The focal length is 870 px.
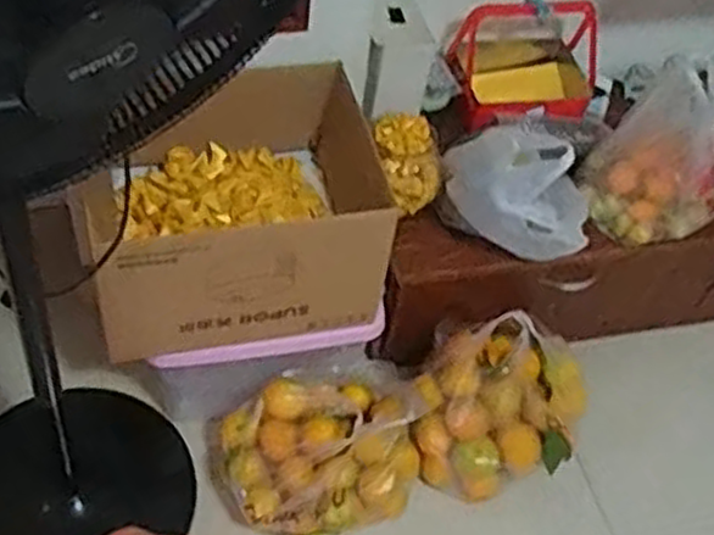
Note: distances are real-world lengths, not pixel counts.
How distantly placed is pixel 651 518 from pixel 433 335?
0.482 metres

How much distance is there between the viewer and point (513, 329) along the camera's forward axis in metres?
1.447

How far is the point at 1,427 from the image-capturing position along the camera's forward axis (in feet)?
4.673

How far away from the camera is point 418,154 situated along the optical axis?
1.373 meters

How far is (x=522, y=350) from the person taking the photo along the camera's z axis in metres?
1.388

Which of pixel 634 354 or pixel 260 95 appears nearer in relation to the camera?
pixel 260 95

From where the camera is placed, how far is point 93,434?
1450mm

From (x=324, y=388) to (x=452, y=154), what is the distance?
0.430 m

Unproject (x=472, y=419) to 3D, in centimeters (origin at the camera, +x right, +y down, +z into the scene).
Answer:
(18.4, 24.3, 140.6)

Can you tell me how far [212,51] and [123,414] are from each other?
86.4 cm

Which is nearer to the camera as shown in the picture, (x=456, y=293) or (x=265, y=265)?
(x=265, y=265)

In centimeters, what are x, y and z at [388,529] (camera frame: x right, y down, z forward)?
(5.0, 42.5, 142.2)

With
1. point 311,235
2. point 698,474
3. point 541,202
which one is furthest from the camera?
point 698,474

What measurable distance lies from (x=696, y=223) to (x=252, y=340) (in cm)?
77.1

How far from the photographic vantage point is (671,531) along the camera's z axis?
1.493 m

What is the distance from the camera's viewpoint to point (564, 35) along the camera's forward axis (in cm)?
165.1

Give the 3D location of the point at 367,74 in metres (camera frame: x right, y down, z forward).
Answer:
(0.017, -0.312, 1.410)

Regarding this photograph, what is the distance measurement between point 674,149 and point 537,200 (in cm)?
28.6

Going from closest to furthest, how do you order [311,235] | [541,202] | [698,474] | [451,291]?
[311,235] → [541,202] → [451,291] → [698,474]

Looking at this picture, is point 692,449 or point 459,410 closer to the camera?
point 459,410

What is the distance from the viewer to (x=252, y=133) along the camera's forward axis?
1.403m

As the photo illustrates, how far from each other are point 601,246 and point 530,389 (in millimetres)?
269

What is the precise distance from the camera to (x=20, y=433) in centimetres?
143.7
